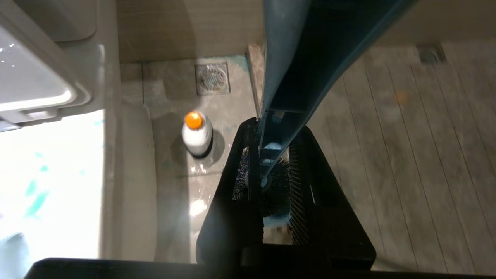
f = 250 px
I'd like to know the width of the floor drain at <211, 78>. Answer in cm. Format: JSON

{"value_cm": 9.6}

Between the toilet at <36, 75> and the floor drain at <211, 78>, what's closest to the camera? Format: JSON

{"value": "toilet"}

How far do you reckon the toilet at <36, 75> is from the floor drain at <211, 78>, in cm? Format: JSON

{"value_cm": 53.9}

